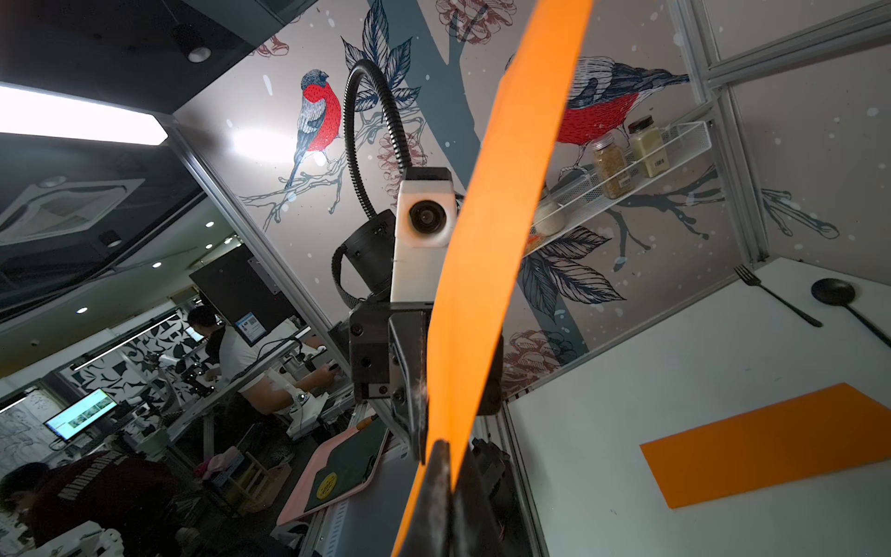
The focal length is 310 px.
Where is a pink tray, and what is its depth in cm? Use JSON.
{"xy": [292, 513], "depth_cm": 91.0}
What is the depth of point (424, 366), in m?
0.155
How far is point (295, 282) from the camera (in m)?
0.771
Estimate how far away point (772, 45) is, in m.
0.533
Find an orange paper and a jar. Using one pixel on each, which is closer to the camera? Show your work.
Orange paper: pixel (719, 461), depth ≈ 47.1 cm
Jar: pixel (645, 138), depth ≈ 60.9 cm
Depths: 47.1 < 60.9
Closer to the camera: orange paper
